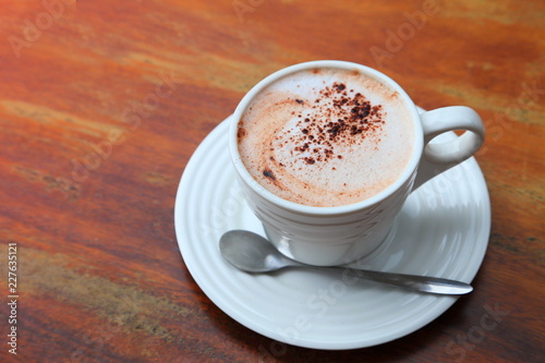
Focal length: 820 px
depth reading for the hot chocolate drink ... 14 inches.
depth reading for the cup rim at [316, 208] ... 13 inches.
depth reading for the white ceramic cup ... 14 inches.
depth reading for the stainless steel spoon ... 15 inches.
